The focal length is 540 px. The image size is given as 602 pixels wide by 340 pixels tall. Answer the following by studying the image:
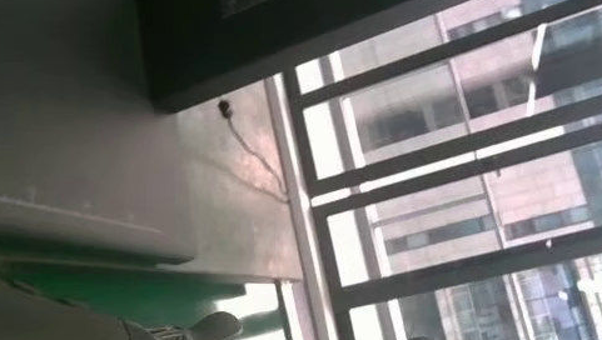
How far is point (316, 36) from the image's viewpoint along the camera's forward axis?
46.3 cm

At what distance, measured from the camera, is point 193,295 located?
57.8 centimetres

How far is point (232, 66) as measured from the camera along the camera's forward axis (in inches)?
19.21

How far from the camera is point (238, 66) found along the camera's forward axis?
0.486 meters

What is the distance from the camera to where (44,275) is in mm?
386

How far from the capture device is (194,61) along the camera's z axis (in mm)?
502
